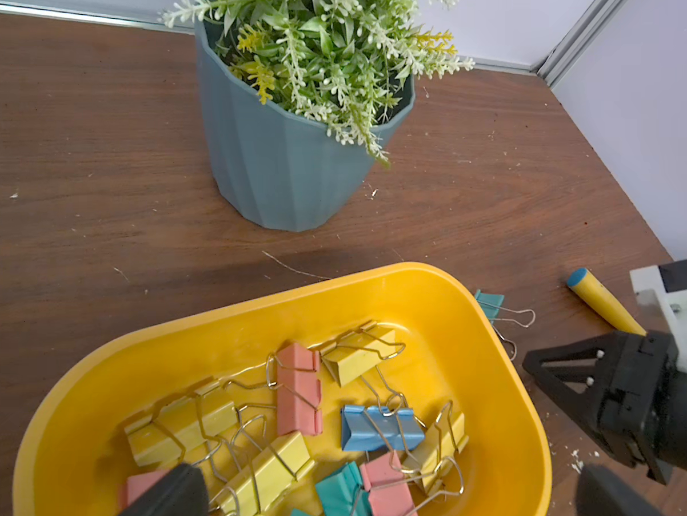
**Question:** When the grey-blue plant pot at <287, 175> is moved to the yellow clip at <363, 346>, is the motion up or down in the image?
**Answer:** Down

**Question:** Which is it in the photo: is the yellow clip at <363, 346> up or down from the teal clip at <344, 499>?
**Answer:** Up

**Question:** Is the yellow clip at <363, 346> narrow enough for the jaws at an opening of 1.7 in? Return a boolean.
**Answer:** True

